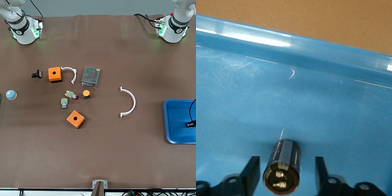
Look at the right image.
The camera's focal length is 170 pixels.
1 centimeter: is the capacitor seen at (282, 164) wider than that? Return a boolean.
True
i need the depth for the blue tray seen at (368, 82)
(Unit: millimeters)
About 164 millimeters
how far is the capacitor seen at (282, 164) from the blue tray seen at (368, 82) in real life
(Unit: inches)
About 4.2 inches
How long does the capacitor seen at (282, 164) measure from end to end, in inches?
About 2.1 inches
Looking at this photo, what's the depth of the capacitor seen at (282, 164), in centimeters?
About 13.6 centimeters
